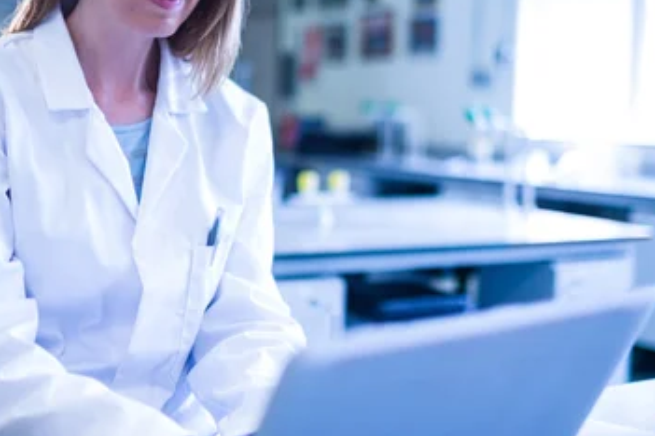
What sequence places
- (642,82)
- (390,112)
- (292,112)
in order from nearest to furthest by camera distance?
(642,82) → (390,112) → (292,112)

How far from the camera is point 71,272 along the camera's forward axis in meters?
1.32

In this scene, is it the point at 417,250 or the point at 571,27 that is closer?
the point at 417,250

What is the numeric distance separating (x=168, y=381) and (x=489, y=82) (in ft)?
18.4

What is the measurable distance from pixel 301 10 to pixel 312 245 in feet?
21.2

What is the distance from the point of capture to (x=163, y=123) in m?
1.48

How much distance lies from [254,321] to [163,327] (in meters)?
0.14

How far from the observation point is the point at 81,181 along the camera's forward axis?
1.35m

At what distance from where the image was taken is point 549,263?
3193 mm

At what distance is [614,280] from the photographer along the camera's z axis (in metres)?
3.30

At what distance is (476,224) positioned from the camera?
342 cm

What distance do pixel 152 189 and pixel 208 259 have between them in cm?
13

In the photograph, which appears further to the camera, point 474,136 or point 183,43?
point 474,136

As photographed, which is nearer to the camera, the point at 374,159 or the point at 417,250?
the point at 417,250

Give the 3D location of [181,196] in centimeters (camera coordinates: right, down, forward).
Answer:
(-21, -3, 145)

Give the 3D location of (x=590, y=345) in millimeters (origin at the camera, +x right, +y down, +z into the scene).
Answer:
(216, 105, 827)

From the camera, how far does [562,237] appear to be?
10.3ft

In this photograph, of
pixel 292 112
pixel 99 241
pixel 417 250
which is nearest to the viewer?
pixel 99 241

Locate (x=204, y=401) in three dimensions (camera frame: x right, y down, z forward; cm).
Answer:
(-17, 26, 140)

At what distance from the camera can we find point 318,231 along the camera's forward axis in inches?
122

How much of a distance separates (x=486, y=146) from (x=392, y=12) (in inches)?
63.2

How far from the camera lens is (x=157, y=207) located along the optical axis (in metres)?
1.41

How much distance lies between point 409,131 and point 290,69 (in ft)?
7.24
